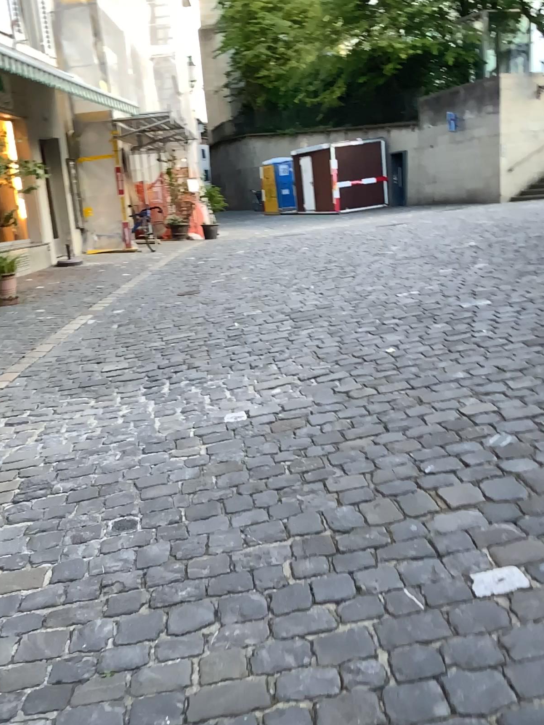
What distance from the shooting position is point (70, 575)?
96.7 inches

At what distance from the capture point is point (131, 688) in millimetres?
1876

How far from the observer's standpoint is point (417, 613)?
201cm

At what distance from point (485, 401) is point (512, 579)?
148 cm

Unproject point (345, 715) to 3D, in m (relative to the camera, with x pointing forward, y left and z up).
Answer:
(1.68, -0.17, -0.83)

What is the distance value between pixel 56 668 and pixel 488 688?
116cm

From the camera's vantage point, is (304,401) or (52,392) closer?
(304,401)

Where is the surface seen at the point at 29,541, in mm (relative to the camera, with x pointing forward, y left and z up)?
(2733, 931, -688)

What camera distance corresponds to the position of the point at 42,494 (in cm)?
315

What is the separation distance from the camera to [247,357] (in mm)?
4945

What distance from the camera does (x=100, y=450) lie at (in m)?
3.59

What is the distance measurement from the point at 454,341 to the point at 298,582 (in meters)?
2.67

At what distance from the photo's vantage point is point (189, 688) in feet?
6.05

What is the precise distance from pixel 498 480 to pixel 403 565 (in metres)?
0.65

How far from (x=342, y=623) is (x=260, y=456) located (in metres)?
1.27

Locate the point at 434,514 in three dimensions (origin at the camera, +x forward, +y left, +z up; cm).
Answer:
(252, -57, -53)

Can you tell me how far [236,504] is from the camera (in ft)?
9.19

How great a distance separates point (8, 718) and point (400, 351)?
3.24 m

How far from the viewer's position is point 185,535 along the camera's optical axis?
103 inches
